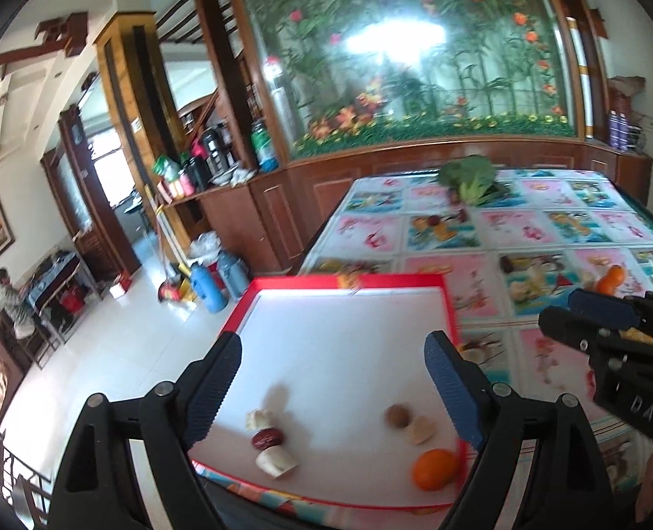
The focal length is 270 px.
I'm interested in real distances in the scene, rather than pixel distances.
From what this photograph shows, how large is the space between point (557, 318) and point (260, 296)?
35.4 centimetres

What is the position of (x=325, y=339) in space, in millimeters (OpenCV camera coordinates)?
(-1, 84, 295)

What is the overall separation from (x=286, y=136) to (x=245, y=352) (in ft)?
4.627

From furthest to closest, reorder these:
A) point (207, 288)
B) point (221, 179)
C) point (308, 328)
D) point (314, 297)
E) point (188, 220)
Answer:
point (188, 220) > point (207, 288) > point (221, 179) > point (314, 297) > point (308, 328)

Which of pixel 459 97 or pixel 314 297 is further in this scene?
pixel 459 97

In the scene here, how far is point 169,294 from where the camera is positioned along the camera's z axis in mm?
1966

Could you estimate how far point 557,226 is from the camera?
349 mm

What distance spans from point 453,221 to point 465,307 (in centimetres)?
22.3

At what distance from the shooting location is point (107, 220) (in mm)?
2499

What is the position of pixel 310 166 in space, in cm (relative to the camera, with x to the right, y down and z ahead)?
(-9.3, -54.7, 142.5)

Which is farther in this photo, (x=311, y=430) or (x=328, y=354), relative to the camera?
(x=328, y=354)

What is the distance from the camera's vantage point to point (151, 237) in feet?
10.644

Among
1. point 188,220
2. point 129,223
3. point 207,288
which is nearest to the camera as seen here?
point 207,288

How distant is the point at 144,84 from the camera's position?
1.329 m

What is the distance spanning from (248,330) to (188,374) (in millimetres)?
261

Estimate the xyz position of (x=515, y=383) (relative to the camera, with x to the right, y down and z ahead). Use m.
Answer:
(0.177, 0.112, 0.187)

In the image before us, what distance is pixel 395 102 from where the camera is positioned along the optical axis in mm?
1174

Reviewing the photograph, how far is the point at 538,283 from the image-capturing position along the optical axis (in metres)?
0.272

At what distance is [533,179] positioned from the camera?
0.493 metres

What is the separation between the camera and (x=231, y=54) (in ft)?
3.973

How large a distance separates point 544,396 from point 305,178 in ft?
4.879

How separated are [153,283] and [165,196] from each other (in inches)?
46.34

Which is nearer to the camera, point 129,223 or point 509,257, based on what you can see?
point 509,257
